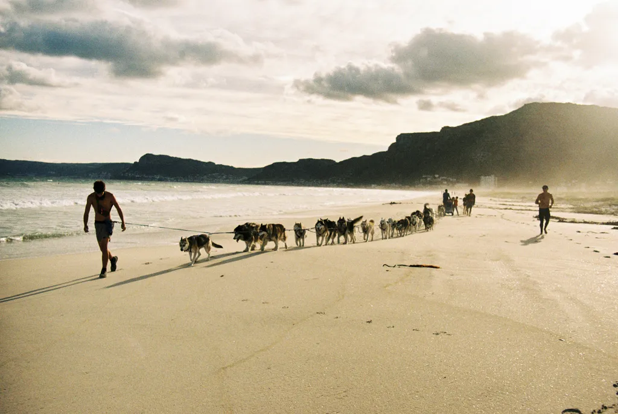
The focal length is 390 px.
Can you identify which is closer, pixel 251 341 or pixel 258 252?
pixel 251 341

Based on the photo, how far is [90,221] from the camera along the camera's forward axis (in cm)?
1833

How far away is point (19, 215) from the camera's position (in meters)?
19.4

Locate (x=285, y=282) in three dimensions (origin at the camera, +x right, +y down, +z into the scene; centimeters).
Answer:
(-39, 124, 634)

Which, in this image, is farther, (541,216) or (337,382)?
(541,216)

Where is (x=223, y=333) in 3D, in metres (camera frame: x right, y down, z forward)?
(-0.94, 1.39, 4.22)

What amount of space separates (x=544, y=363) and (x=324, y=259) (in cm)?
503

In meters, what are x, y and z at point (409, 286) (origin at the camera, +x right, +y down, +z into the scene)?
(1.50, 1.19, 5.76)

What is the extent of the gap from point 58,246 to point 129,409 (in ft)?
34.5

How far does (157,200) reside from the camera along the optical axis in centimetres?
3562

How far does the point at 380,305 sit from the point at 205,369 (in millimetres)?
2402

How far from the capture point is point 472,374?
10.2 ft

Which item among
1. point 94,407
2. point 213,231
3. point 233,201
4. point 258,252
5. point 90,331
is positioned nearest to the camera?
point 94,407

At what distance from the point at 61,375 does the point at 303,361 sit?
7.11 feet

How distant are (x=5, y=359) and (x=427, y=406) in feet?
13.1

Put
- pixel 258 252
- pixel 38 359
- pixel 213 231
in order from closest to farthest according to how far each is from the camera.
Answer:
pixel 38 359 < pixel 258 252 < pixel 213 231

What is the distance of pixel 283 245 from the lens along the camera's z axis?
12.1 m

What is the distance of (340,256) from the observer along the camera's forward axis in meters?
8.38

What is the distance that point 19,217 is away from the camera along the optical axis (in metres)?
18.5

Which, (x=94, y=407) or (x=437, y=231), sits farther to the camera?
(x=437, y=231)

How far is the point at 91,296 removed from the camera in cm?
599

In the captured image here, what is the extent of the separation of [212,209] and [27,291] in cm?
2055

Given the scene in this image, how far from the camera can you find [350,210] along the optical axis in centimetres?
2761
